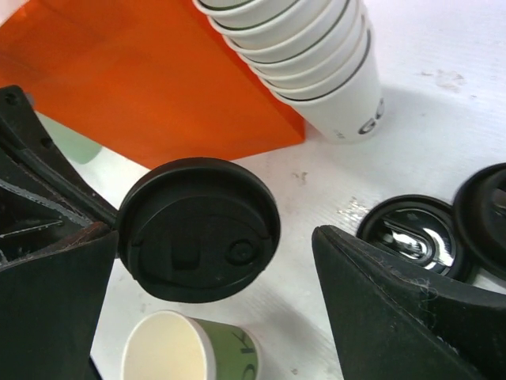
Q: What's the grasp width for the black lid at pixel column 200, row 221, in centimetres?
A: 7.6 cm.
Q: Depth to the black lid at pixel column 200, row 221, please. Measure in centimetres.
A: 15.2 cm.
